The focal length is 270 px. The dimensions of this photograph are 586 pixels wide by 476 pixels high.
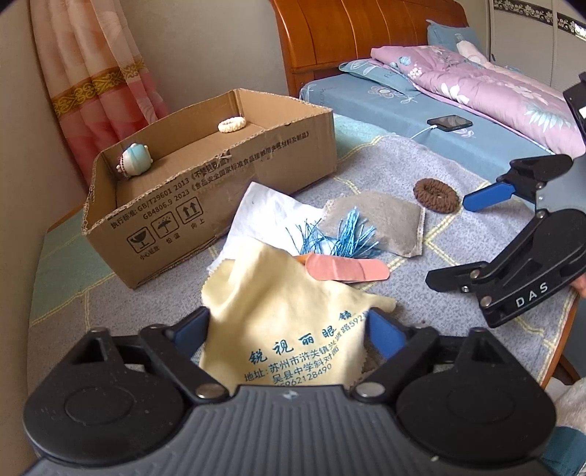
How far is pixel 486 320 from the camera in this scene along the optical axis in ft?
0.387

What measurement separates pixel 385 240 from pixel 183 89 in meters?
1.158

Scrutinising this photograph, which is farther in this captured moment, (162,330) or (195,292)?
(195,292)

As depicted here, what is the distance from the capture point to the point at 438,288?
177 millimetres

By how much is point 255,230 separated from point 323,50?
3.833 ft

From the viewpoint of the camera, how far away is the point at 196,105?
1.242 ft

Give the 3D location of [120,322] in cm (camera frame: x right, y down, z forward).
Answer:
(-14.8, 6.6, 19.9)

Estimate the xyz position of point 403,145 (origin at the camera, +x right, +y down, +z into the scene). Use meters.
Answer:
(0.149, -0.130, 0.317)

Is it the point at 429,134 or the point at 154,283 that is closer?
the point at 154,283

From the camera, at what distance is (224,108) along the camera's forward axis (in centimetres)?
40.6

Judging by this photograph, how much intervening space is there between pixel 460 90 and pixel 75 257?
42.80 inches

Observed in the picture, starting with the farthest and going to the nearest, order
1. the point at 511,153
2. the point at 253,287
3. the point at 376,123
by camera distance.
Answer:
the point at 376,123
the point at 511,153
the point at 253,287

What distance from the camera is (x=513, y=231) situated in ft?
0.646

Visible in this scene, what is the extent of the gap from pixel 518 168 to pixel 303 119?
20.9 centimetres

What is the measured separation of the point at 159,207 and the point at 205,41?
3.725 ft

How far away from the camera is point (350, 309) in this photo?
0.477 feet

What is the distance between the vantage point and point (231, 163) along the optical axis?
0.702 feet

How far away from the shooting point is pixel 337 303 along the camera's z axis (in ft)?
0.496

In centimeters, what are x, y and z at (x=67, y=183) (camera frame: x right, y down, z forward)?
(-57.0, -16.0, 51.3)

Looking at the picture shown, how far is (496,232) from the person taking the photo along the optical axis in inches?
7.84

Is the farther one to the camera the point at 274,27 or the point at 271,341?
the point at 274,27

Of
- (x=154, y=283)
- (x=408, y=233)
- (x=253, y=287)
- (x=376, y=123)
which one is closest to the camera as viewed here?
(x=253, y=287)

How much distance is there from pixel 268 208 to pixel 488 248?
203 mm
